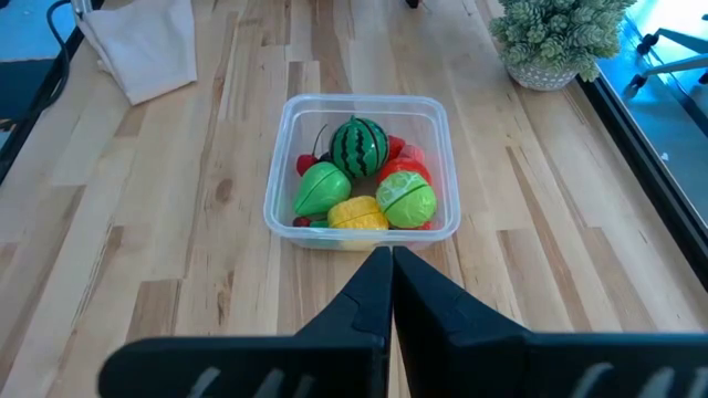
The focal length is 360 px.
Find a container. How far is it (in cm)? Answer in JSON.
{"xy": [412, 116], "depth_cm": 39.1}
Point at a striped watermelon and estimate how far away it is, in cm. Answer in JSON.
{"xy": [360, 138], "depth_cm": 37.0}
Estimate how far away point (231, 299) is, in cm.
33.1
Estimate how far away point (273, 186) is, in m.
0.33
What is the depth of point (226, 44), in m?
0.54
